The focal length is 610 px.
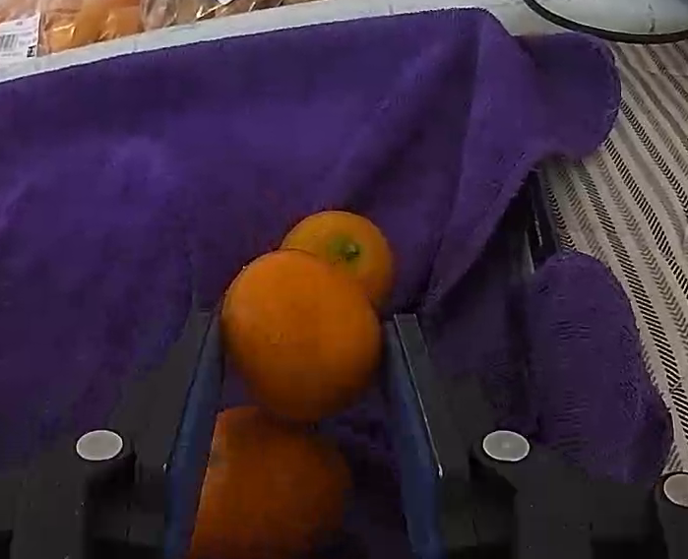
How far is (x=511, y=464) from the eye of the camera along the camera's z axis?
7.9cm

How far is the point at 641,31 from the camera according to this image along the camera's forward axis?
0.236 metres

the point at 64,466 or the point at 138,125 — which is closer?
the point at 64,466

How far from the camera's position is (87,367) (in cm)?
17.8

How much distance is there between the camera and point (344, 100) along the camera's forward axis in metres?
0.228

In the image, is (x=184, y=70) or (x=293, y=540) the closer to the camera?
(x=293, y=540)

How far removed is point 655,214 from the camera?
185 mm

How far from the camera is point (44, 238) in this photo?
222 mm

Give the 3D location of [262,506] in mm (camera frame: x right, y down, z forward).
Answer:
(-15, 44, 111)

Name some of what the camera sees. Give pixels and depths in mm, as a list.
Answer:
- smaller orange [301,334]: 114 mm

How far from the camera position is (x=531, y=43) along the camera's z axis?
215 mm

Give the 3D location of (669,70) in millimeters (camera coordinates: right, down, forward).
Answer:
(150, -88, 234)

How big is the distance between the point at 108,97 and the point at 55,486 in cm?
22.5

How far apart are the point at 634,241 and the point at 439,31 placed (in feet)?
0.351

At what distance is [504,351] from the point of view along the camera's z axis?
0.147m

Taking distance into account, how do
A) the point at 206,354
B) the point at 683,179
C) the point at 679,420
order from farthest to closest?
the point at 683,179
the point at 679,420
the point at 206,354

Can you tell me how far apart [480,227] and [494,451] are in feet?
0.292
